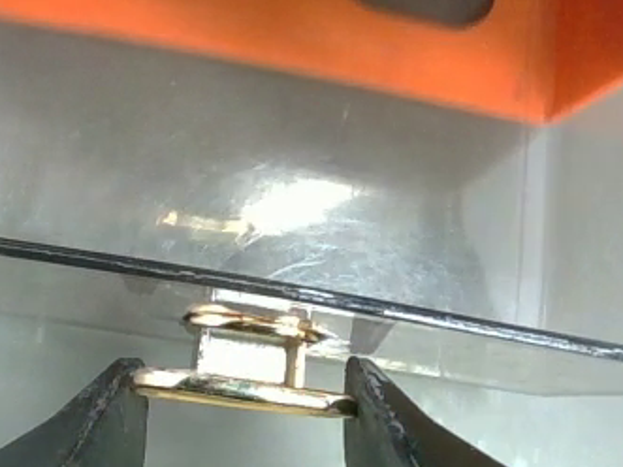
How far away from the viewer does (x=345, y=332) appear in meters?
0.135

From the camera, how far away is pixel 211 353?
0.125m

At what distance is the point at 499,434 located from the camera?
0.633 feet

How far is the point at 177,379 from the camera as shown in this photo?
0.123 m

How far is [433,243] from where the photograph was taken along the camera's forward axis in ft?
0.651

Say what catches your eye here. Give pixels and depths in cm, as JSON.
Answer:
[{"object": "little gold handle", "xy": [243, 377], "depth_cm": 12.5}]

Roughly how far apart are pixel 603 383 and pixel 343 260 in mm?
66

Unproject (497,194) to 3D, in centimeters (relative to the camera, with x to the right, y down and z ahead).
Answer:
(5.0, -1.0, 20.6)

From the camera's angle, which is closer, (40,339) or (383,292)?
(40,339)

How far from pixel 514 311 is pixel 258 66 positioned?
0.094m

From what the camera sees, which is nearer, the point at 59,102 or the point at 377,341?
the point at 377,341

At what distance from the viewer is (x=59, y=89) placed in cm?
18.0

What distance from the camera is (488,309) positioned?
19.9 centimetres

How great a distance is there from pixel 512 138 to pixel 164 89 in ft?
0.315

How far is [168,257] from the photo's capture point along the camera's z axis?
0.179 m

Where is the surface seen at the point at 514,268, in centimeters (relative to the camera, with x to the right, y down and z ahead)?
(5.4, 1.0, 20.3)

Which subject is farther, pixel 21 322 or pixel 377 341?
pixel 21 322

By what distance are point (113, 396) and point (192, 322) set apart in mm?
19
